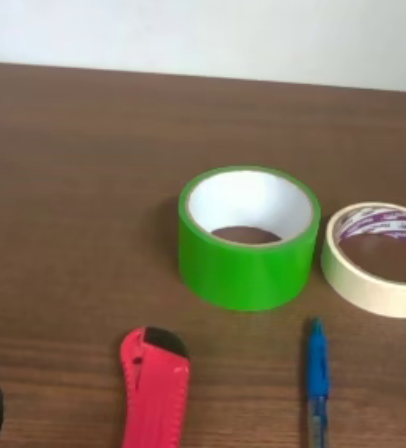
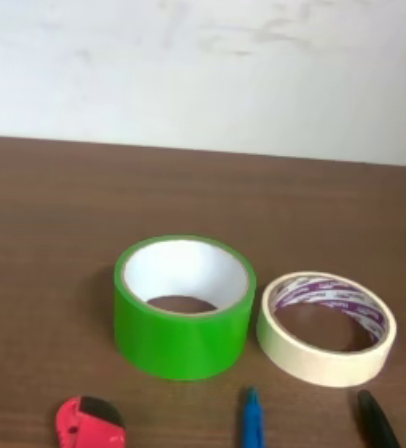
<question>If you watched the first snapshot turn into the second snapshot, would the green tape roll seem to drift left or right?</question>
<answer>left</answer>
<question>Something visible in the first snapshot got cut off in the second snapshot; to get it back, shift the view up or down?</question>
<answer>down</answer>
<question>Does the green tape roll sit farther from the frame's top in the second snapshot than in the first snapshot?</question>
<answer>yes</answer>
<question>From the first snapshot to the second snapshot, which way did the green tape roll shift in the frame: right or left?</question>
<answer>left</answer>
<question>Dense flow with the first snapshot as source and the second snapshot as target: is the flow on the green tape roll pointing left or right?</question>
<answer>left</answer>
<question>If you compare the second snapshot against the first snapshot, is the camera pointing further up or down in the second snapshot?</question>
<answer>up</answer>
